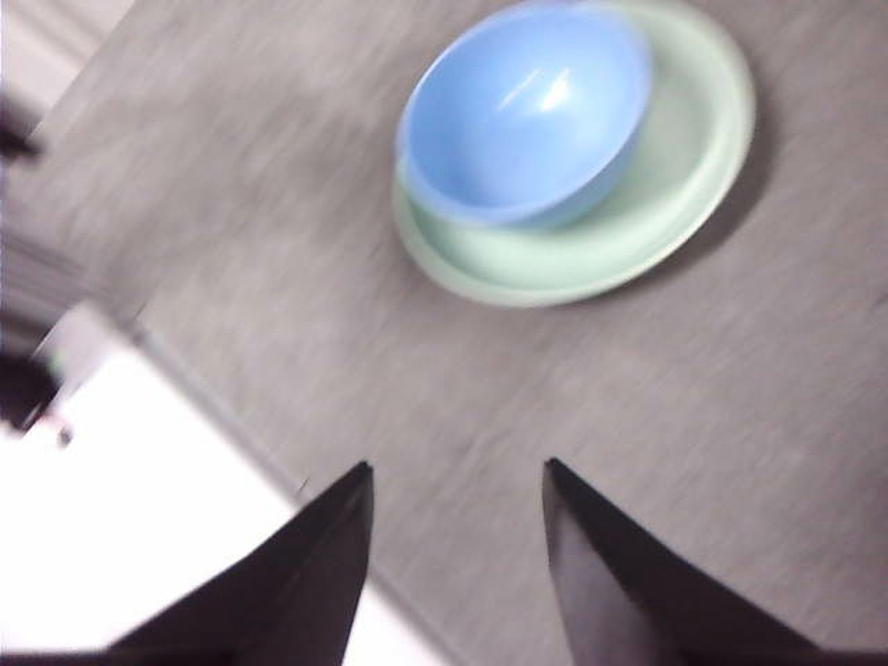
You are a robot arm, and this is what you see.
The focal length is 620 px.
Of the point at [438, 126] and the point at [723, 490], the point at [723, 490] is lower.
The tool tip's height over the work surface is 19.2 centimetres.
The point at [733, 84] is 2.4 centimetres above the work surface.
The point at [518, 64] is 2.7 centimetres above the work surface.
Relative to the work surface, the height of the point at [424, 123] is 4.6 centimetres.
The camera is 30.6 centimetres above the work surface.
